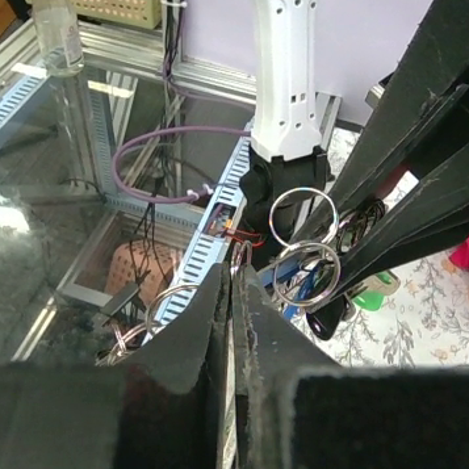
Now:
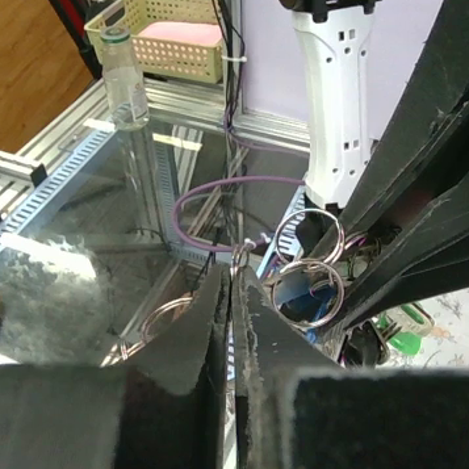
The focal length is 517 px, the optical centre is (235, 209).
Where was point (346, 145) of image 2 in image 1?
[293, 98]
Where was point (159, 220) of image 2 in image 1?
[94, 170]
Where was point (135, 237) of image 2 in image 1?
[69, 188]
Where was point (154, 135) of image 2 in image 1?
[89, 83]
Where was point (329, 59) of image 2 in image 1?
[279, 10]
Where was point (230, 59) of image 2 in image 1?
[170, 4]
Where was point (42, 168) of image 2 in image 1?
out of view
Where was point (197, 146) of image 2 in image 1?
[131, 93]
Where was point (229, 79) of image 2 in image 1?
[168, 25]
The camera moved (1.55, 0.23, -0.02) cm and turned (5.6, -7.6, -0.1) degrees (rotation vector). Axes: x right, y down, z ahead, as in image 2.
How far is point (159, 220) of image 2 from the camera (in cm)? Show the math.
In image 1: (94, 170)
Lens distortion: small
Without the rotation = (94, 170) rotated by (-5.6, 7.6, 0.1) degrees = (166, 221)
Shift in x = 166 - 159 = 7 px, too small to triangulate
Depth by eye ≈ 74.9 cm
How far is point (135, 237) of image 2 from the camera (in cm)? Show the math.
In image 1: (69, 188)
Lens distortion: small
Without the rotation = (69, 188) rotated by (-5.6, 7.6, 0.1) degrees = (142, 238)
Shift in x = 142 - 135 = 7 px, too small to triangulate
Depth by eye ≈ 72.5 cm
